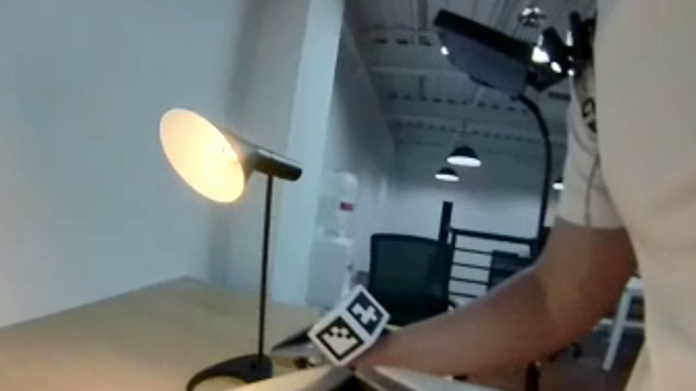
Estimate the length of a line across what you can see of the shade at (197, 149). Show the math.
Physical size ≈ 15.3 cm
Edges: (164, 116), (240, 192)
Size in the image = √((240 − 164)² + (192 − 116)²) = 107 px
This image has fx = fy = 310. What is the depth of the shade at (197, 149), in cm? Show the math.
Depth = focal length × physical size / size in the image = 310 × 15.3 / 107 = 44.3 cm
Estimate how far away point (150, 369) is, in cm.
52.3
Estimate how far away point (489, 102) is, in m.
3.630
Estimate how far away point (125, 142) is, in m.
0.797
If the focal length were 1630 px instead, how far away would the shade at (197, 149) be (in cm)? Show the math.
Depth = focal length × physical size / size in the image = 1630 × 15.3 / 107 = 233.1 cm
